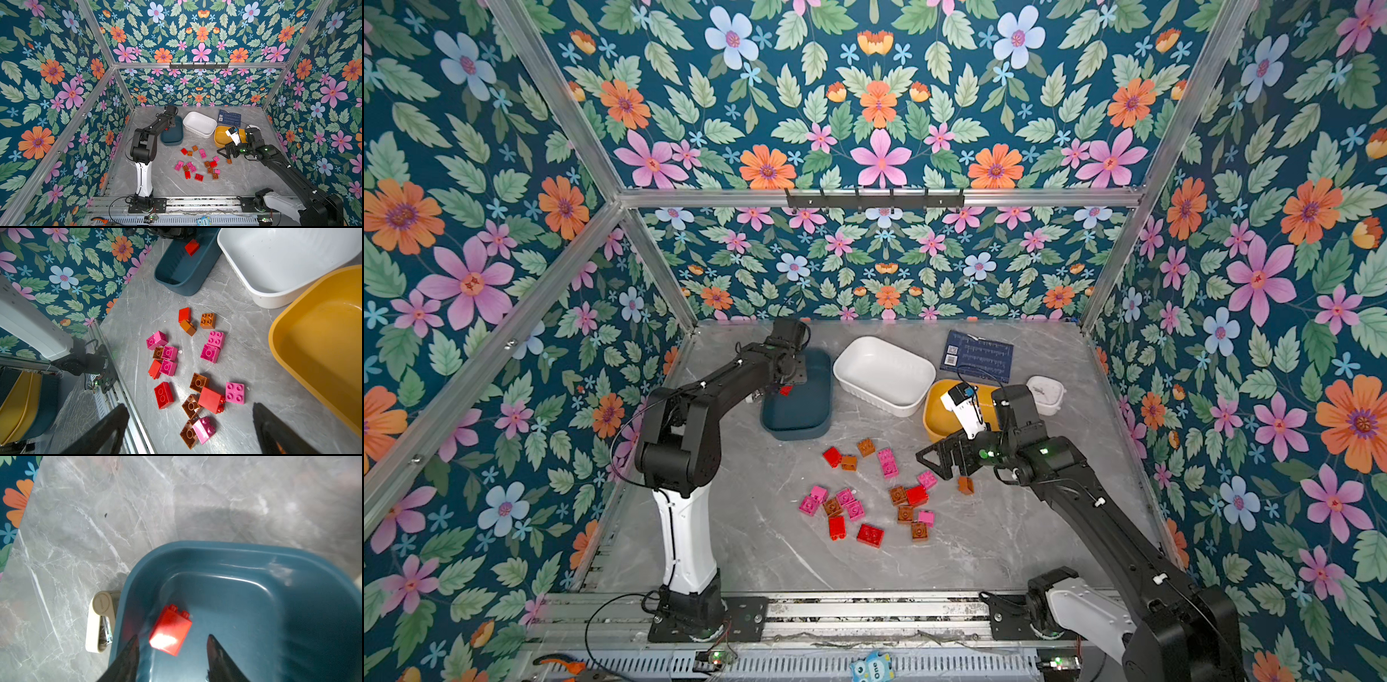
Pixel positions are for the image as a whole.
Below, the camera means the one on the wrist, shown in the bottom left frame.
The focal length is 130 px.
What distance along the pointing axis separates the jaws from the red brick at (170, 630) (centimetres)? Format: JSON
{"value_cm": 2.3}
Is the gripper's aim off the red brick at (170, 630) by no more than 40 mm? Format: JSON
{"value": true}
